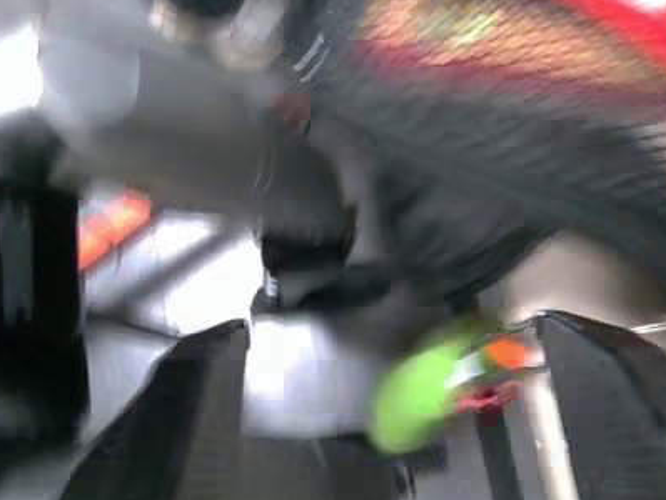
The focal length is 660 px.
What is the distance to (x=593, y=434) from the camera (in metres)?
0.086

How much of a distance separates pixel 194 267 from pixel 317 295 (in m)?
0.333

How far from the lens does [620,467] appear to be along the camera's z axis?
77 mm

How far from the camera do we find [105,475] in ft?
0.219

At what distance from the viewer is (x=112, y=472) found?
67 mm

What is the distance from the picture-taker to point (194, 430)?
72 millimetres

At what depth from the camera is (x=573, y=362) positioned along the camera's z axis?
0.094 metres

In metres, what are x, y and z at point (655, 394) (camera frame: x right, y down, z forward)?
(0.037, 0.016, 0.074)

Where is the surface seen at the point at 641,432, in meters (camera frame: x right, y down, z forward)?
(0.035, 0.021, 0.073)

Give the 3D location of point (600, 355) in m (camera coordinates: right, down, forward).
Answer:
(0.035, 0.014, 0.085)

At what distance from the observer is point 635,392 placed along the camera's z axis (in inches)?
2.95

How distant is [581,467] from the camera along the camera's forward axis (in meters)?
0.090

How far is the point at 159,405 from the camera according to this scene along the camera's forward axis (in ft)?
0.250
